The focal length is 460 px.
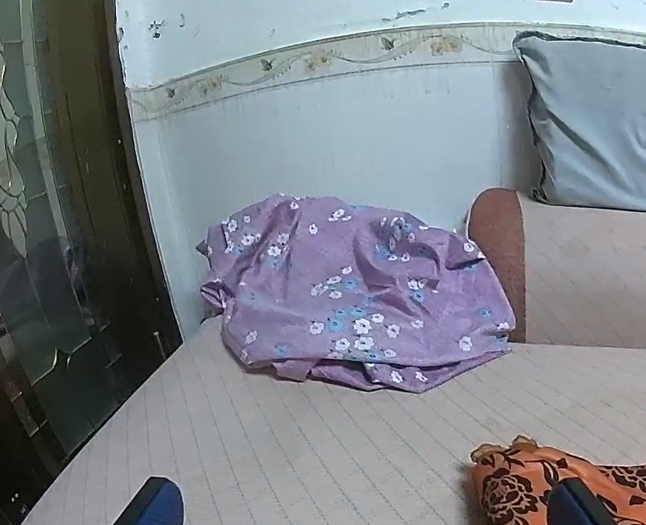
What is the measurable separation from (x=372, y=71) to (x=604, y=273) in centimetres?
66.4

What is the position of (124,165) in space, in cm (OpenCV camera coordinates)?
(-53.2, -27.9, 114.0)

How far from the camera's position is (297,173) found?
3.697ft

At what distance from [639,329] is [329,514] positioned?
0.622m

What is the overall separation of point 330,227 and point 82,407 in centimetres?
72.1

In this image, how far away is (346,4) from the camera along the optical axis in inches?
37.91

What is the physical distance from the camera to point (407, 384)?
0.624 metres

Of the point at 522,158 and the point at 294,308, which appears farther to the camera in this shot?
the point at 522,158

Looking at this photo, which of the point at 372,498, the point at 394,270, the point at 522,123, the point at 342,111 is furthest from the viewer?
the point at 342,111

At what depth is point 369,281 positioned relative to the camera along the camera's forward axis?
2.517 feet

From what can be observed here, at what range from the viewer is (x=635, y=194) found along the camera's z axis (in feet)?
2.459

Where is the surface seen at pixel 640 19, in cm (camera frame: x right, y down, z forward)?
(67.7, -59.8, 74.3)

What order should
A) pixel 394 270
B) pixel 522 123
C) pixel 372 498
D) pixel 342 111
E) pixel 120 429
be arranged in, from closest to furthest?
1. pixel 372 498
2. pixel 120 429
3. pixel 394 270
4. pixel 522 123
5. pixel 342 111

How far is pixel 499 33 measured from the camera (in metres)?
0.874

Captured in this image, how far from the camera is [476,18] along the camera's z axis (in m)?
0.882

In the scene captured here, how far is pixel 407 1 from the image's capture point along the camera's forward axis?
36.16 inches

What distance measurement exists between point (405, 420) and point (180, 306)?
2.981 feet

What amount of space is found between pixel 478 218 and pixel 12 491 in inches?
43.99

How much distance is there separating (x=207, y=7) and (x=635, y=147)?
3.510ft

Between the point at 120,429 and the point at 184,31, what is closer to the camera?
the point at 120,429

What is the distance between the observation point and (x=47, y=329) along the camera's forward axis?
890mm

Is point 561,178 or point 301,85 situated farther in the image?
point 301,85

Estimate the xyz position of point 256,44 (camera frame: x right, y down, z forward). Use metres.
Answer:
(-0.175, -0.559, 1.061)
